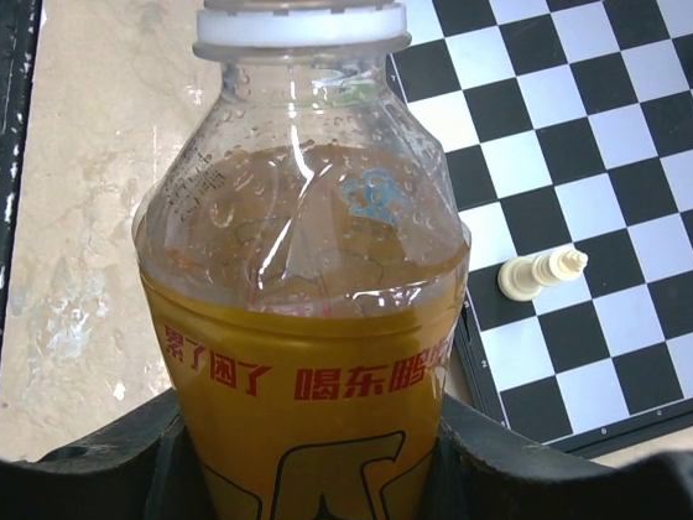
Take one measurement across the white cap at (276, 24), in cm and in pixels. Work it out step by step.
Real size: about 2.9 cm
Endpoints: (197, 25), (406, 23)
Size in pixels = sqrt((406 - 197)^2 + (25 - 23)^2) = 209 px
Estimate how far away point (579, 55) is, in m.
0.300
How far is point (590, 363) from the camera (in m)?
0.280
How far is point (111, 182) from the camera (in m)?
0.298
